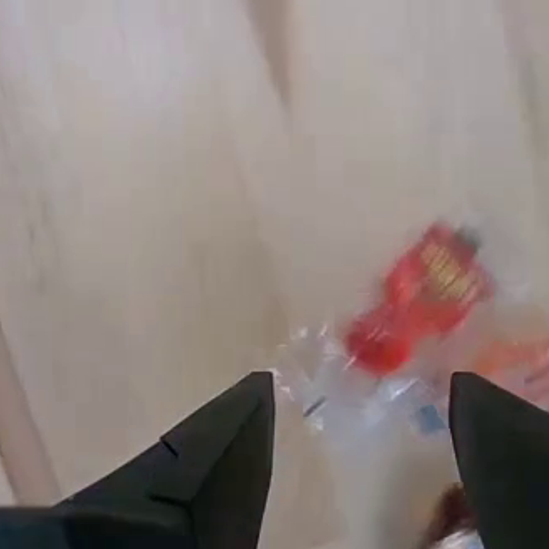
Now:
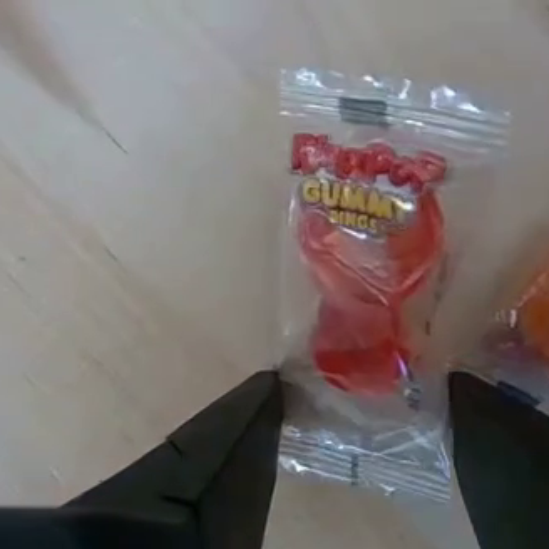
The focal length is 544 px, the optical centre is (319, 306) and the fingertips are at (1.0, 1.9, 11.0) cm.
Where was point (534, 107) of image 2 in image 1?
[526, 260]
